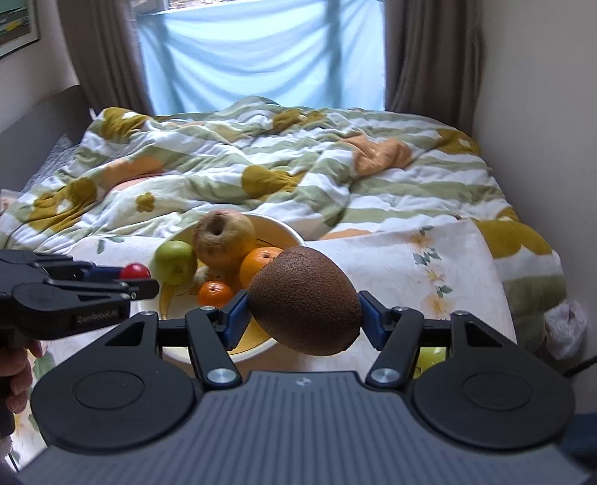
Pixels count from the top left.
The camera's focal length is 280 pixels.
- Would a person carrying the brown kiwi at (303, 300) over to the green apple at (175, 260) have to move it toward the right or the left side of the photo?
= left
- Is a finger opening of 8.6cm too small for the brown kiwi?
= no
- If the brown kiwi is the reference, is the green apple at (175, 260) closer to the camera or farther away?
= farther
